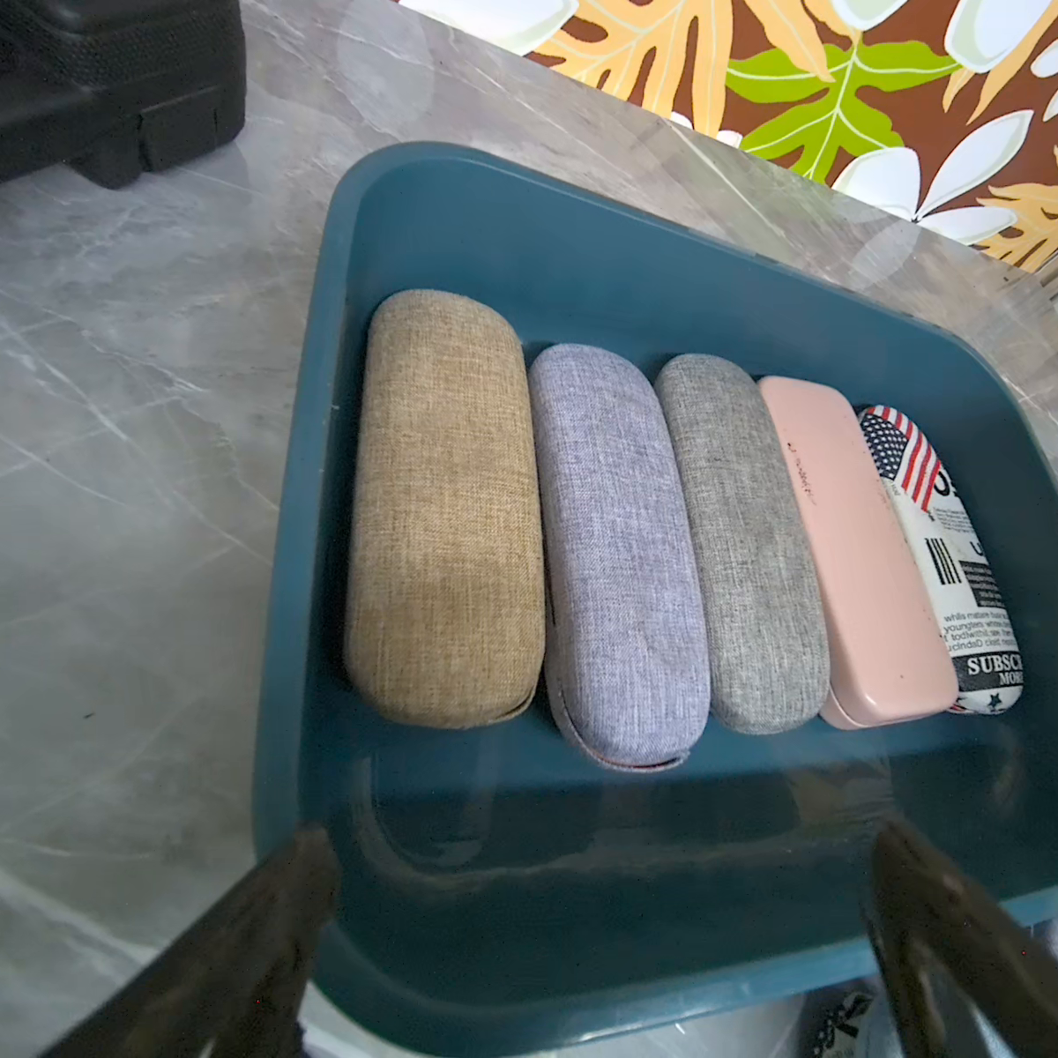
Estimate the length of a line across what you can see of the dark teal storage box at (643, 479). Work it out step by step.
Physical size: about 24.8 cm
Edges: (579, 190), (760, 1001)
Size in pixels = sqrt((760 - 579)^2 + (1001 - 190)^2) = 831 px
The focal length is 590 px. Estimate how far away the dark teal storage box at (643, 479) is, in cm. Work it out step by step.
Depth = focal length * physical size / size in pixels = 590 * 24.8 / 831 = 17.6 cm
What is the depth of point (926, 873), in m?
0.081
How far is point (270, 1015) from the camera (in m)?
0.081
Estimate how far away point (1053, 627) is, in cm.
29.7
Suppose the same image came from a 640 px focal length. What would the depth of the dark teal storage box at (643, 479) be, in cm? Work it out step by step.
Depth = focal length * physical size / size in pixels = 640 * 24.8 / 831 = 19.1 cm
